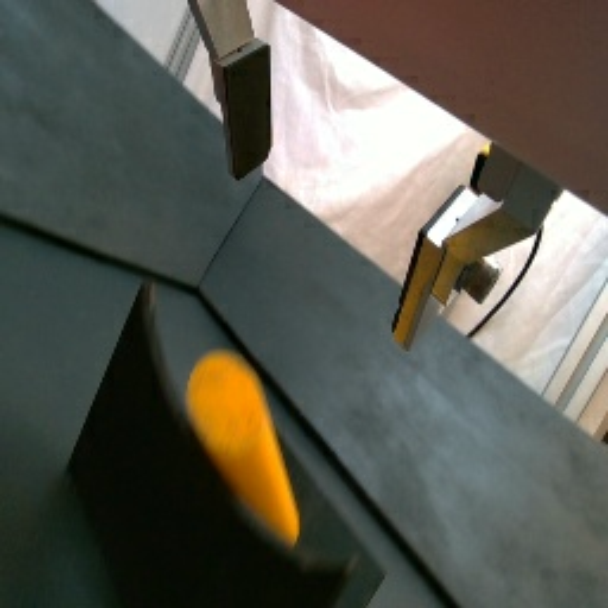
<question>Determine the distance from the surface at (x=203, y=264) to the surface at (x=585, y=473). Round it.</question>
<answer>It's about 44 cm.</answer>
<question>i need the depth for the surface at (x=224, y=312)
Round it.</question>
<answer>I'd say 44 cm.</answer>
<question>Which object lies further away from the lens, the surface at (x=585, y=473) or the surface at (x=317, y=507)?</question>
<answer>The surface at (x=585, y=473) is the farther one.</answer>
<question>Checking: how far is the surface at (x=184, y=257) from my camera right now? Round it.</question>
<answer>Somewhere near 45 cm.</answer>
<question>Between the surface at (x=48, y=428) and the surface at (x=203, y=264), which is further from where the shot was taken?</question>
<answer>The surface at (x=203, y=264) is further away.</answer>
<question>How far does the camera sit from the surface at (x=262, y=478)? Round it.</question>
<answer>That's 14 cm.</answer>
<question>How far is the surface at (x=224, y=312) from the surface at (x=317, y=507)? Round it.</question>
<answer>About 27 cm.</answer>
